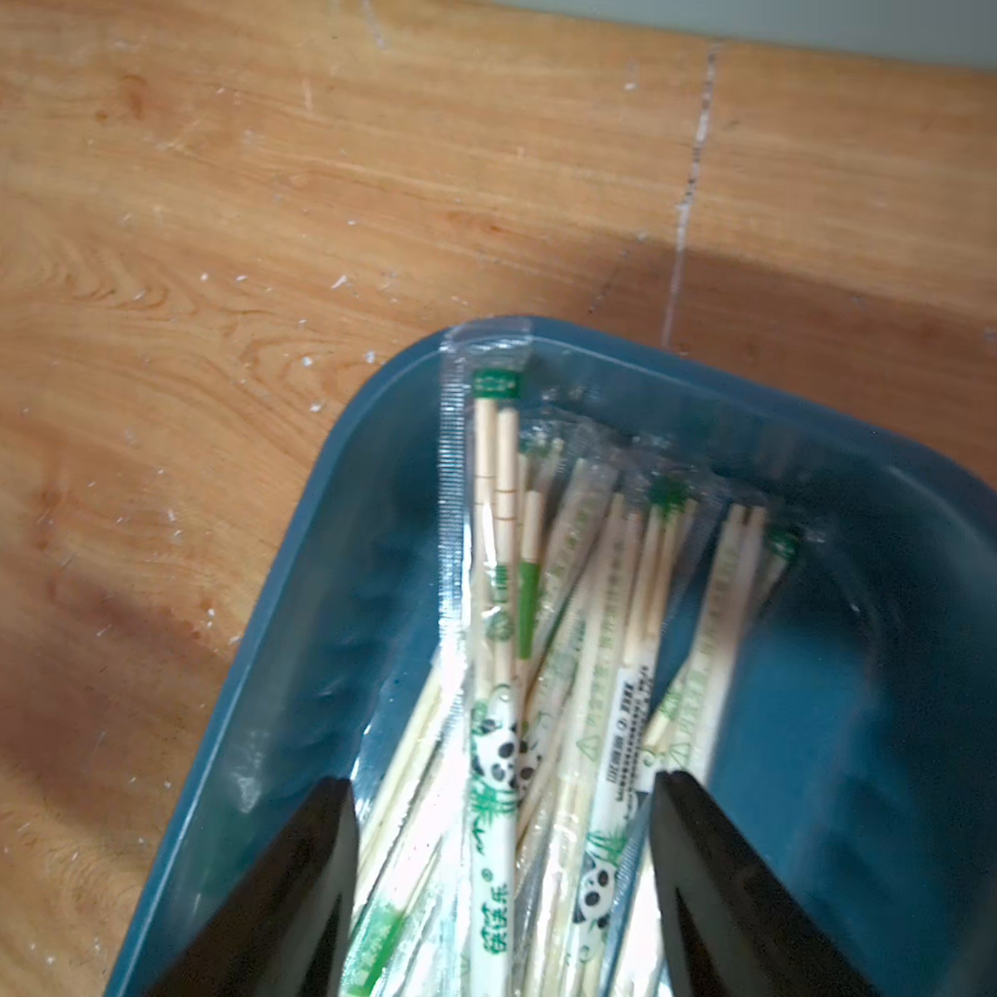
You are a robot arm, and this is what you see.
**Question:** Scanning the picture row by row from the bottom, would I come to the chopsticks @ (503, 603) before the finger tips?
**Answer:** no

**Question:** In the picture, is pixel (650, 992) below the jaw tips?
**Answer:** yes

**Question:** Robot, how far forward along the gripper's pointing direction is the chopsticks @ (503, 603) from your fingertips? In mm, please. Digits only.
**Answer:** 67

